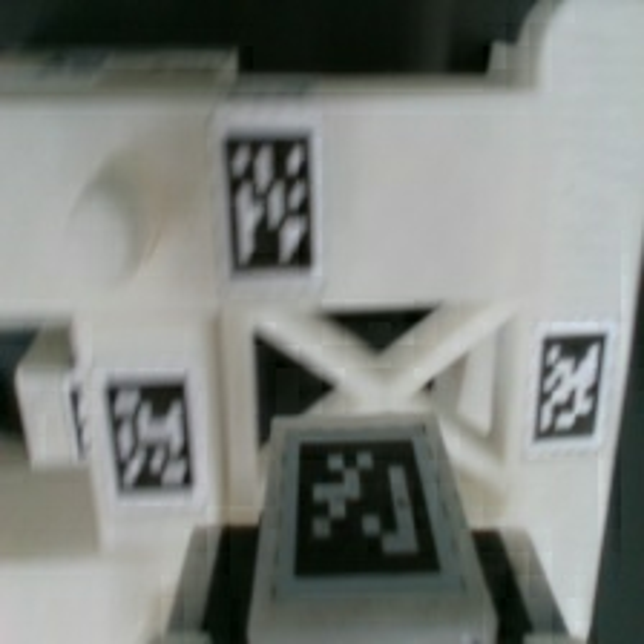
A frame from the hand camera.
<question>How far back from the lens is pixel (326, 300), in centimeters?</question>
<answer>approx. 13.1 cm</answer>
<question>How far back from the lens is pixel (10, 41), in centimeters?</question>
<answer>approx. 18.5 cm</answer>
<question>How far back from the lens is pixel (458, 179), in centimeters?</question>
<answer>approx. 13.0 cm</answer>
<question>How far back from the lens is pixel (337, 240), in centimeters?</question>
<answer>approx. 12.9 cm</answer>
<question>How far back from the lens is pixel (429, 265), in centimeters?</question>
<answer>approx. 13.3 cm</answer>
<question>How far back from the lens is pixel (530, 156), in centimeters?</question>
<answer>approx. 13.2 cm</answer>
